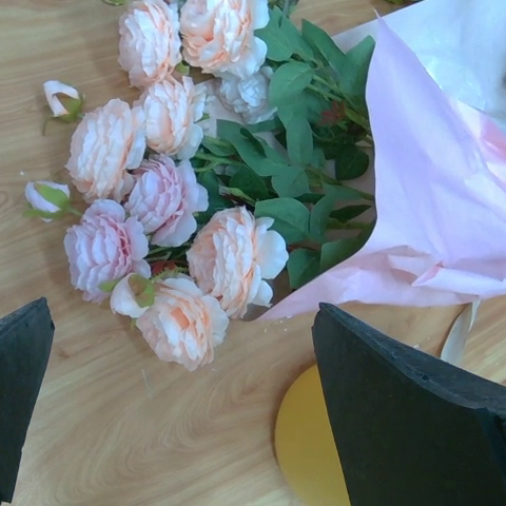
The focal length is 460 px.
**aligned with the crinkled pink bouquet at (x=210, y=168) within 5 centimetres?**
No

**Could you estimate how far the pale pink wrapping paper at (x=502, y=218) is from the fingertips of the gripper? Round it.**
40 centimetres

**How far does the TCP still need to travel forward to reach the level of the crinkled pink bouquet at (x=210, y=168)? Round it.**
19 centimetres

